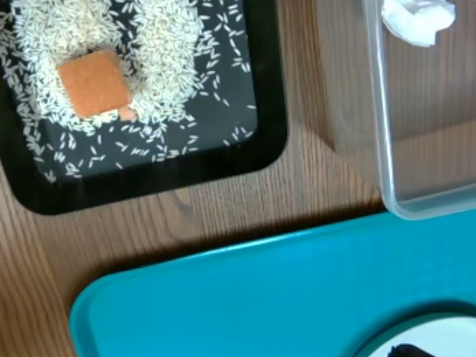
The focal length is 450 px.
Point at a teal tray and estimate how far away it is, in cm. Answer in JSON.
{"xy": [220, 333], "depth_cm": 39.3}
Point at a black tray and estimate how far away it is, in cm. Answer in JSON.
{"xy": [211, 163], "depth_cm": 32.8}
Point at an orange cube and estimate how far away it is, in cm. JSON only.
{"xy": [93, 80], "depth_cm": 28.1}
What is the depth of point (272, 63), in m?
0.303
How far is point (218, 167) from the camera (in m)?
0.326
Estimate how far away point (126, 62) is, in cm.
30.1
